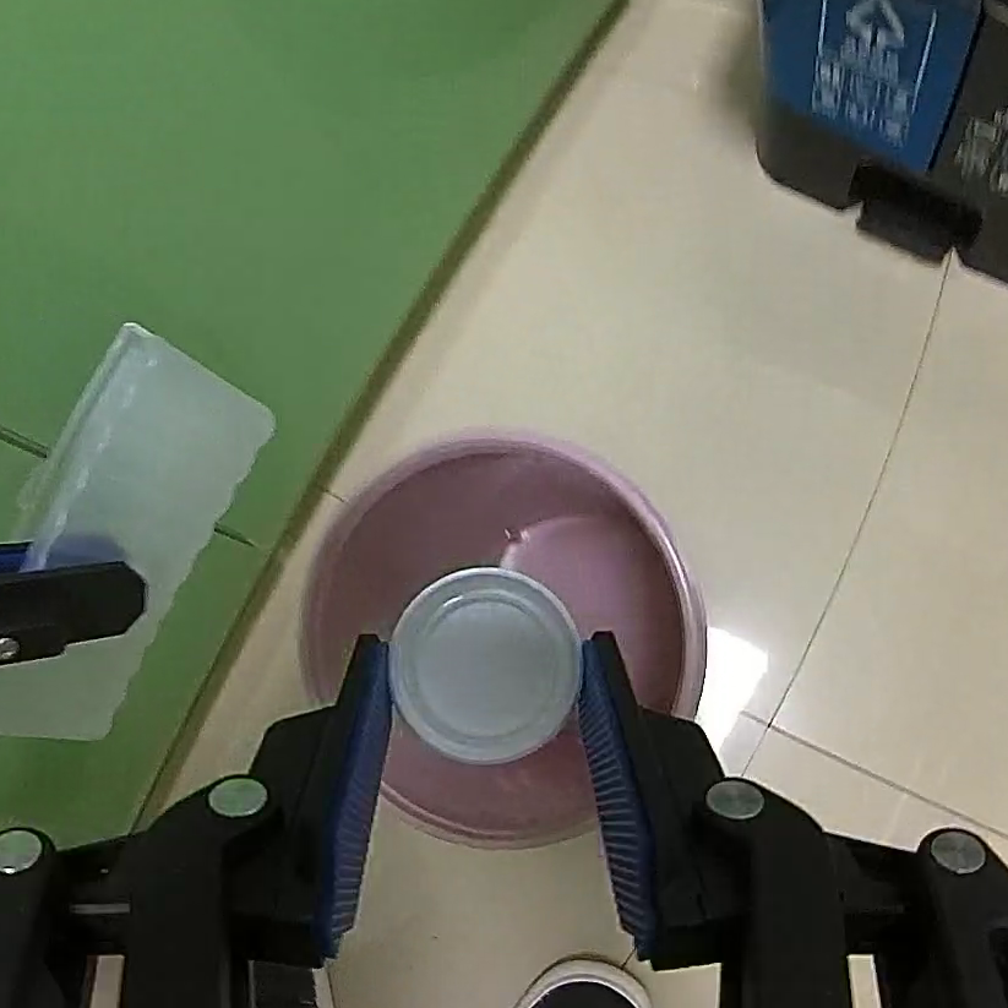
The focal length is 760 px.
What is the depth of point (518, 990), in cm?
54.5
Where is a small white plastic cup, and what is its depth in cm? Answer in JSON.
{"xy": [484, 666], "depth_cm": 11.7}
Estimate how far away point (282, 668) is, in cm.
68.6
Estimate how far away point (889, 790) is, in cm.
52.2
